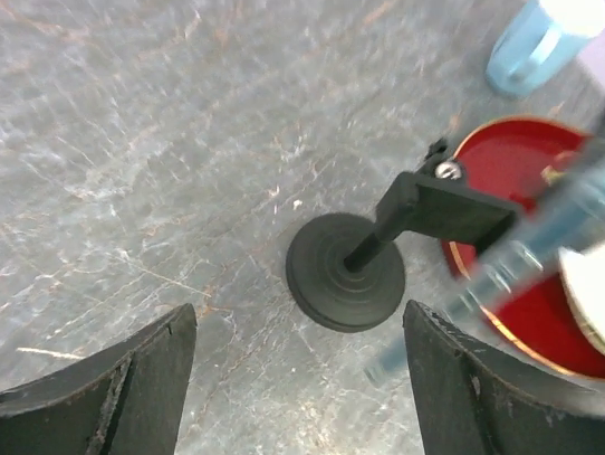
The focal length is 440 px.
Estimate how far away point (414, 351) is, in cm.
13.3
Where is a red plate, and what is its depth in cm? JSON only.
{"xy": [514, 157], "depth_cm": 51.2}
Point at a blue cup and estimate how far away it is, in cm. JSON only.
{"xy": [558, 22], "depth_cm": 44.4}
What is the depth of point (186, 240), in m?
0.378
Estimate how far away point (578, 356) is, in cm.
41.3
